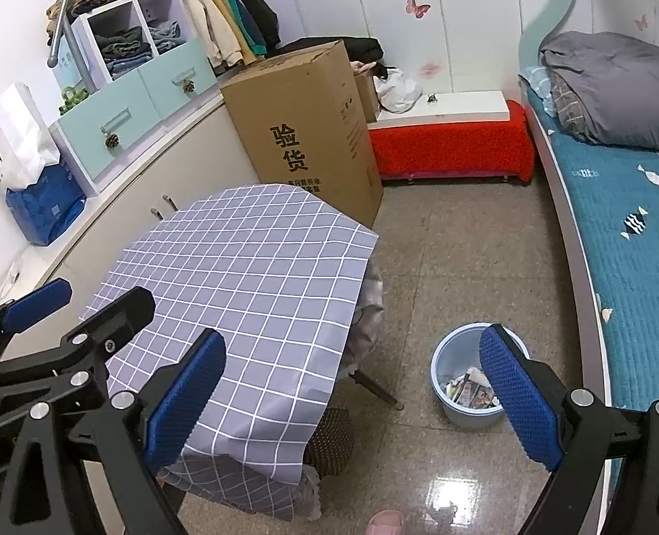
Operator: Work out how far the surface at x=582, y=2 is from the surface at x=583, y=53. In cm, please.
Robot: Around 40.1 cm.
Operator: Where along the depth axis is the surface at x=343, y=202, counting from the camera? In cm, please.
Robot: Roughly 143.1 cm from the viewpoint.
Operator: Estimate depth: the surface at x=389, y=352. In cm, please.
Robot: Somewhere near 111.2 cm.
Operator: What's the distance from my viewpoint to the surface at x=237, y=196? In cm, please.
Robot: Somewhere near 68.7 cm.
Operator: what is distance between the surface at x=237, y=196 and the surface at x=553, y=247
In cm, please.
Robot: Around 120.6 cm, point to point.
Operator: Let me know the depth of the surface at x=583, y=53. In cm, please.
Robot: Estimated at 85.9 cm.
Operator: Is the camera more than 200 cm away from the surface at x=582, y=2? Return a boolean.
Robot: False
